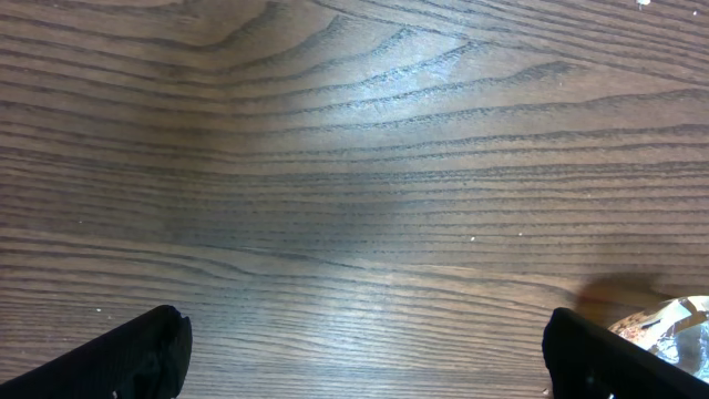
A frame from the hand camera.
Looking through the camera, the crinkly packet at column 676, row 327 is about 20cm away.
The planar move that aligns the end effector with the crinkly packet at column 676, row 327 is 18cm to the right and 8cm down.
